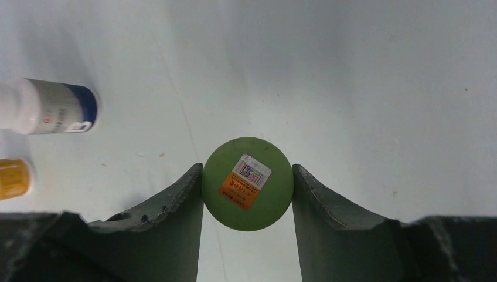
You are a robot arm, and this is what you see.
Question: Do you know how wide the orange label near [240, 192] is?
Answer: 1.2 centimetres

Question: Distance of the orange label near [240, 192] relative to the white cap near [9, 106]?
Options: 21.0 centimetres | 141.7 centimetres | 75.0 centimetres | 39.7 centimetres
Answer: 21.0 centimetres

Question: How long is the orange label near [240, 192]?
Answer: 1.7 centimetres

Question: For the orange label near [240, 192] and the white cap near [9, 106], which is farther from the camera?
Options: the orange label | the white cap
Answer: the white cap

